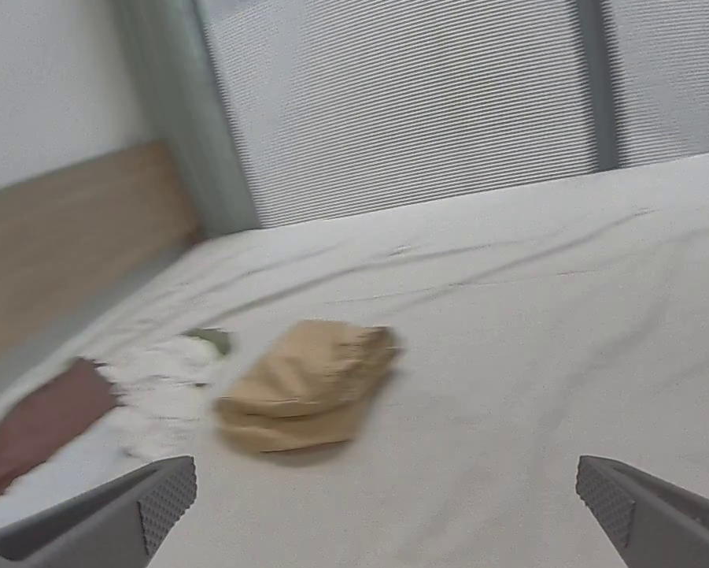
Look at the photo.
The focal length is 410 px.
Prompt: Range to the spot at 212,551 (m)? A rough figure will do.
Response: About 0.39 m from the camera.

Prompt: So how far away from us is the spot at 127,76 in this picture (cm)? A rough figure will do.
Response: Roughly 145 cm from the viewpoint.

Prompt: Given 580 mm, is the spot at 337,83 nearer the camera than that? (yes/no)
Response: no

